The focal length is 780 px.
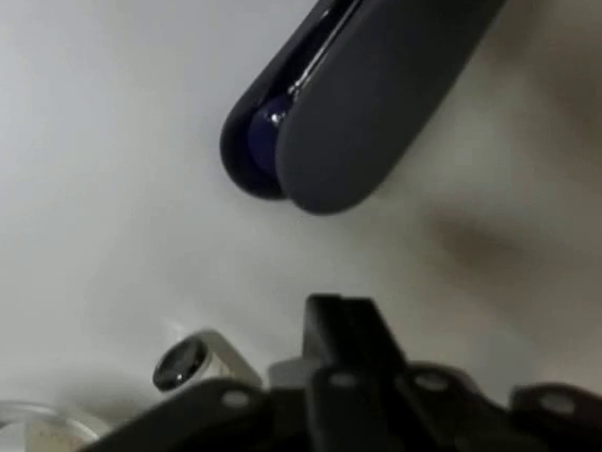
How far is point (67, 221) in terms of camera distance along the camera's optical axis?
0.26 metres

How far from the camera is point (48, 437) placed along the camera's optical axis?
27.5 centimetres

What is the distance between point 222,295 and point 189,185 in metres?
0.04

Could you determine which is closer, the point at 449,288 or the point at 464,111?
the point at 464,111

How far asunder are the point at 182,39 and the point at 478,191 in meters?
0.12

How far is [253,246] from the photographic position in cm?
28.4

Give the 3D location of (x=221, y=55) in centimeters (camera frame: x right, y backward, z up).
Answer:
(-2.7, -26.0, 5.7)

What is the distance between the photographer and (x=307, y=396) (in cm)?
12.5

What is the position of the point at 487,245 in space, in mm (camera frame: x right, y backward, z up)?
(70, -309, -8)

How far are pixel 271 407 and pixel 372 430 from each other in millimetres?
21

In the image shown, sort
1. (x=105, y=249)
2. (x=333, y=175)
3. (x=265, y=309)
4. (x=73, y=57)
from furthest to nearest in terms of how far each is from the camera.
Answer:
(x=265, y=309)
(x=105, y=249)
(x=73, y=57)
(x=333, y=175)

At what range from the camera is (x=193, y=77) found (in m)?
0.26

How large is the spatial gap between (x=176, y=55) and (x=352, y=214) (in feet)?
0.28

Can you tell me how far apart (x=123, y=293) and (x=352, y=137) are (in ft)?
0.36

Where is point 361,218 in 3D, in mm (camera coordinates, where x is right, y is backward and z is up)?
(22, -292, 3)

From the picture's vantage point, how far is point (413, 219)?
29.8cm

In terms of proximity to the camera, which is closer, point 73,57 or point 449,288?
point 73,57

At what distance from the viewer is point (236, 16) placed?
257 mm

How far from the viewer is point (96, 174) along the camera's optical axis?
261 millimetres

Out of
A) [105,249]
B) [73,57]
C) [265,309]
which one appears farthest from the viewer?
[265,309]

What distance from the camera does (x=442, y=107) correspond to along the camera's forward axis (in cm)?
28.7

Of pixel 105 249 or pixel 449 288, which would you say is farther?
pixel 449 288
